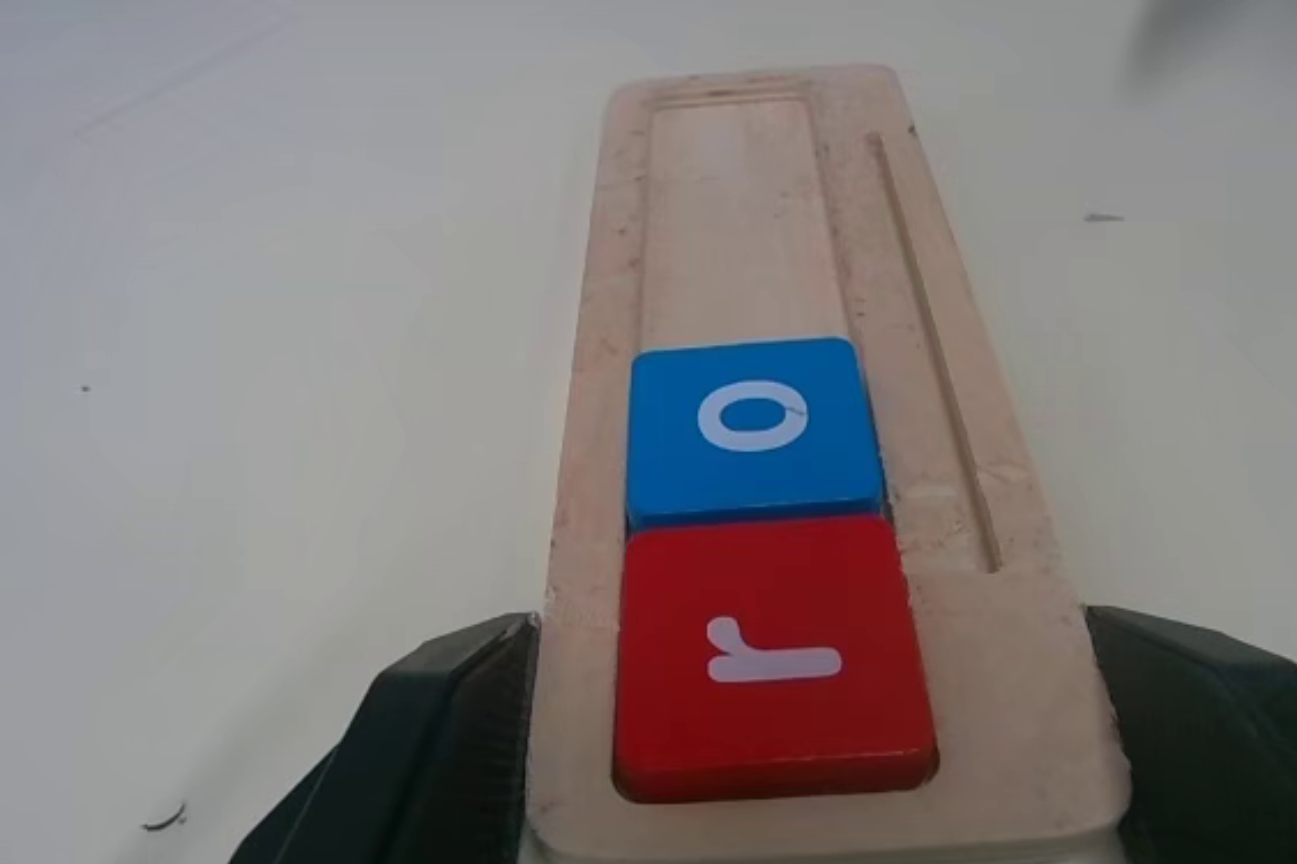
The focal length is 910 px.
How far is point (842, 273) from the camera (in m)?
0.139
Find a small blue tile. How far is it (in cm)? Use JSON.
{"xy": [754, 427], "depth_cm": 11.0}
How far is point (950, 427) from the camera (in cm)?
11.6
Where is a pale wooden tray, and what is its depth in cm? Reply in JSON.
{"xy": [765, 201], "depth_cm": 15.3}
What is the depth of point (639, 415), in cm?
11.3
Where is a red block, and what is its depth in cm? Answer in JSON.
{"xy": [770, 657], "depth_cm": 9.0}
